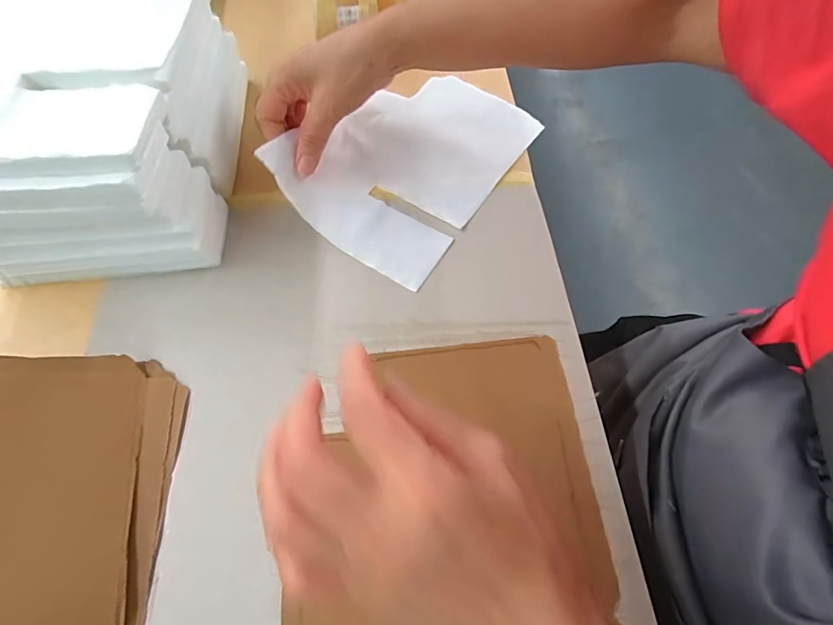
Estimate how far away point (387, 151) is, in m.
0.364
